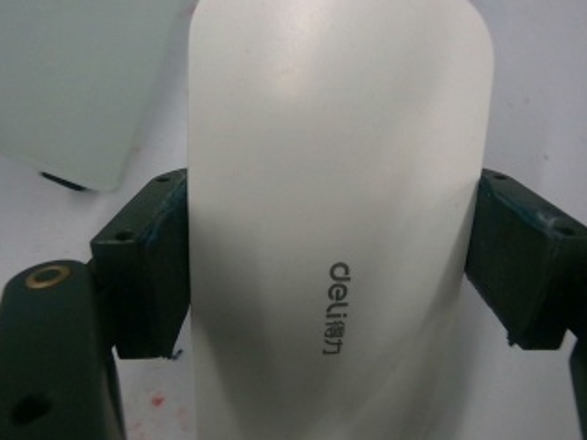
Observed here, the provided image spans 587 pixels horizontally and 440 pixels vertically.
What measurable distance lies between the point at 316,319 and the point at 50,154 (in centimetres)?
12.2

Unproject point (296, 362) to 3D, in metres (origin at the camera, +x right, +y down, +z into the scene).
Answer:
(0.001, 0.031, 0.087)

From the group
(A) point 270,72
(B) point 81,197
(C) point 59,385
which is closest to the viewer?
(C) point 59,385

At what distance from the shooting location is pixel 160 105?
175mm

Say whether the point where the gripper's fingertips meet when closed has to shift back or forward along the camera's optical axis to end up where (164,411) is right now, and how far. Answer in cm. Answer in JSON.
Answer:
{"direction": "forward", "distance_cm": 3.9}

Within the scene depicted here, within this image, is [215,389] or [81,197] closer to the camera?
[215,389]

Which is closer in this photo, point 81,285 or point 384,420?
point 81,285

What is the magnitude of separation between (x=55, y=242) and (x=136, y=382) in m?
0.068

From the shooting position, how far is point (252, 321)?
86 mm

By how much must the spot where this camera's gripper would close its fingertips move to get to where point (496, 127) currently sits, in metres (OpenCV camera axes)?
(0.069, -0.031, 0.041)

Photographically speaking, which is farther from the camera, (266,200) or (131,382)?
(131,382)

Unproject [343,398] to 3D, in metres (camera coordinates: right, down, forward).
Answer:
(0.011, 0.040, 0.089)

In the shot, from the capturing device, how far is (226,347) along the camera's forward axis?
3.43 inches

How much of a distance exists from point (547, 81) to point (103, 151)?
0.585ft

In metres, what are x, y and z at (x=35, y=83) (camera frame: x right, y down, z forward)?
(-0.090, -0.048, 0.141)

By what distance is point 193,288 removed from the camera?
86mm

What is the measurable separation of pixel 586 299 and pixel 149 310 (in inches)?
2.94

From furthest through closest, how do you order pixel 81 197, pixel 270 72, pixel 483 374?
1. pixel 81 197
2. pixel 483 374
3. pixel 270 72

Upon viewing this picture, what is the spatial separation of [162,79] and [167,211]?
12.1cm

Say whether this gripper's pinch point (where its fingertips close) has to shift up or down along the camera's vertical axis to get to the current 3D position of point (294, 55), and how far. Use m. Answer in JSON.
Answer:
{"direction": "up", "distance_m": 0.029}

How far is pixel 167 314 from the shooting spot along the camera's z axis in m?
0.077

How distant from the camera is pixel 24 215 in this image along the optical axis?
17.4 centimetres

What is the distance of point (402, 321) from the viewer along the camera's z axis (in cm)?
8.7

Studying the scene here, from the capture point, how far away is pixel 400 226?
0.278ft

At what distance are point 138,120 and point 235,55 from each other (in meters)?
0.110

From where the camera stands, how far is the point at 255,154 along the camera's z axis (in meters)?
0.082

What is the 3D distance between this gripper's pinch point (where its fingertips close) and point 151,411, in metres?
0.105
